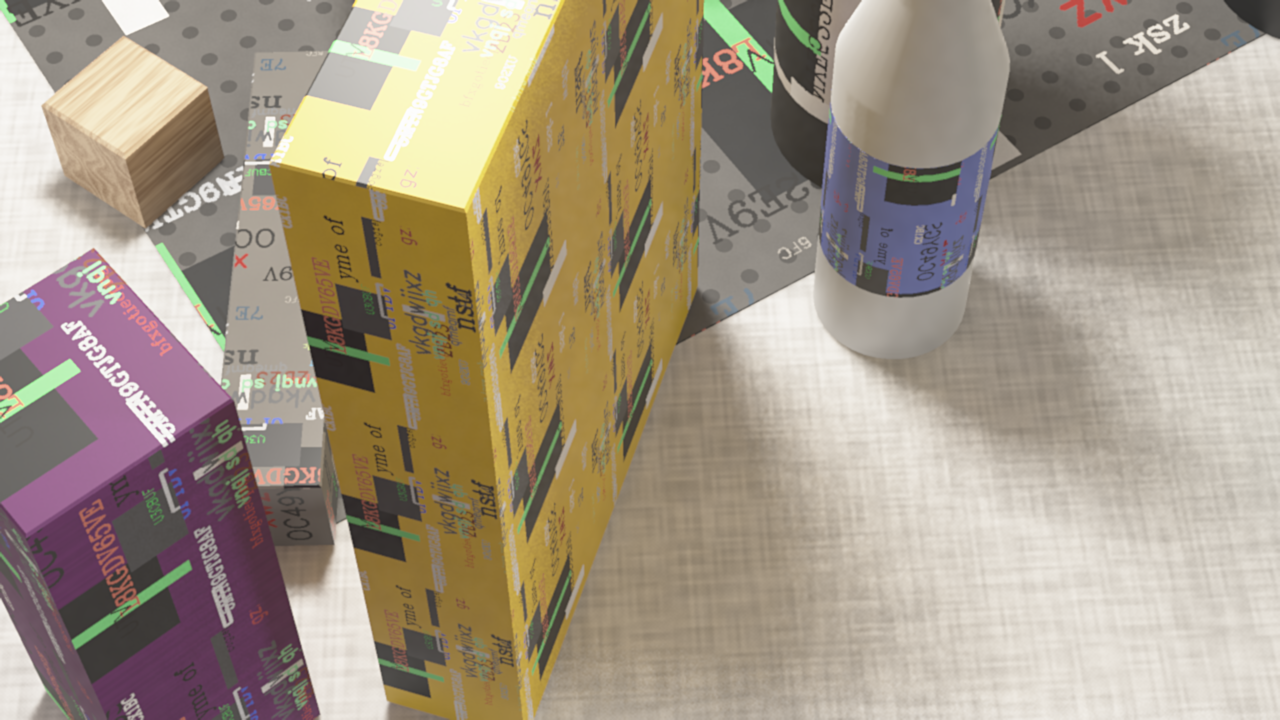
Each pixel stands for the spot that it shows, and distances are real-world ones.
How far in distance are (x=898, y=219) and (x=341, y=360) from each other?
0.26 m

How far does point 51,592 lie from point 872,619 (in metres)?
0.31

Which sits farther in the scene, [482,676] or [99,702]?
[482,676]

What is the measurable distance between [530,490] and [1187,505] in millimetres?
278

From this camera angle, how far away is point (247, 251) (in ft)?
2.81

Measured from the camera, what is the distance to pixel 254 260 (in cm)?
85.5

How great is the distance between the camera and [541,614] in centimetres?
75.7

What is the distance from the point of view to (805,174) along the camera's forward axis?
92.7 cm

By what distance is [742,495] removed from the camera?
2.768 feet

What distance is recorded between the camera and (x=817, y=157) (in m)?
0.91

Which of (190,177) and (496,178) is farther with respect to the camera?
(190,177)

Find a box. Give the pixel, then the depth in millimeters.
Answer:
(134, 517), 636 millimeters

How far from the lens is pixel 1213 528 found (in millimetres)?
834

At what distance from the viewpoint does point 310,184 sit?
1.825ft

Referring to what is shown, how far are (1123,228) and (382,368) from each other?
40.3 centimetres

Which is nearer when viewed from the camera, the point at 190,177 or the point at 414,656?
the point at 414,656

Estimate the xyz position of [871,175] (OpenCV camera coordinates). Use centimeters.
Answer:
(8.1, -6.4, 79.4)

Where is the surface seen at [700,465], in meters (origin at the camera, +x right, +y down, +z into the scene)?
(0.023, 0.040, 0.851)
